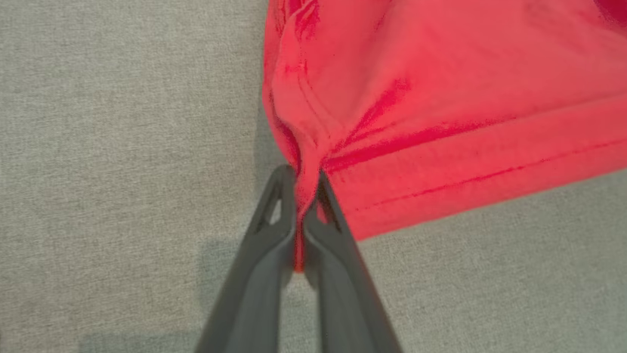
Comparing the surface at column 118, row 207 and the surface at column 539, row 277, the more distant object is the surface at column 539, row 277.
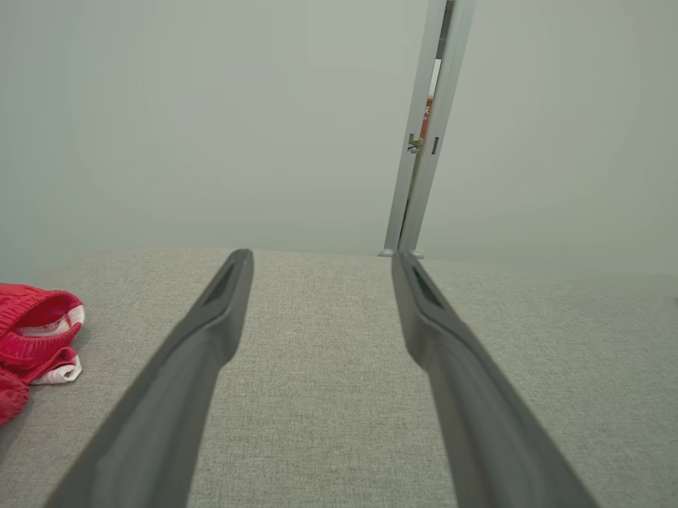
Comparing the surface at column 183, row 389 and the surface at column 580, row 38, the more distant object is the surface at column 580, row 38.
